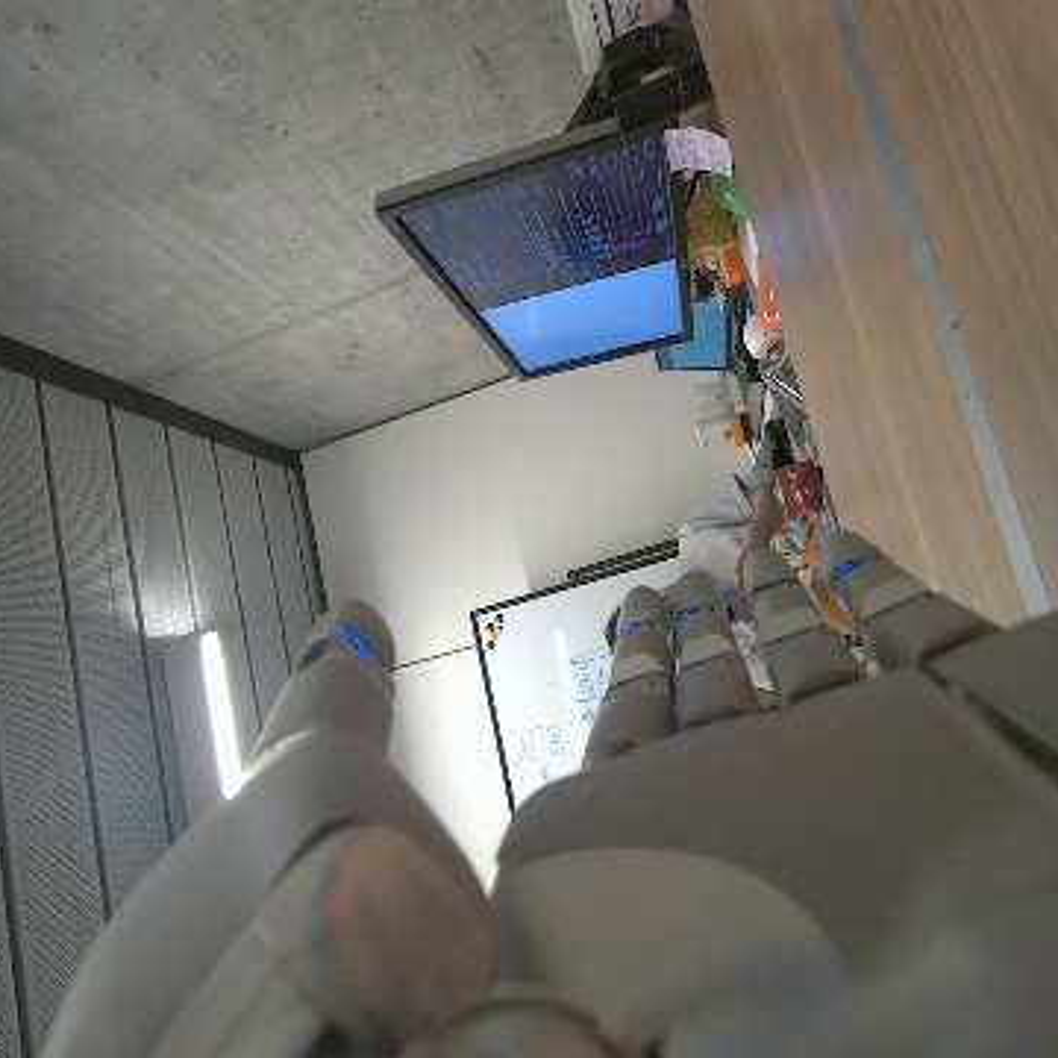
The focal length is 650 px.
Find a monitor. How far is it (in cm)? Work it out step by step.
Pixel: (553, 248)
Edge pixels: (443, 286), (684, 221)
Size in pixels = √((684 − 443)² + (286 − 221)²) = 250 px
Physical size ≈ 36.3 cm
Depth = focal length × physical size / size in pixels = 650 × 36.3 / 250 = 94.4 cm
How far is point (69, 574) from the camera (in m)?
1.573
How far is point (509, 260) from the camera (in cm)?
94.8
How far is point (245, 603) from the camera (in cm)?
212.9
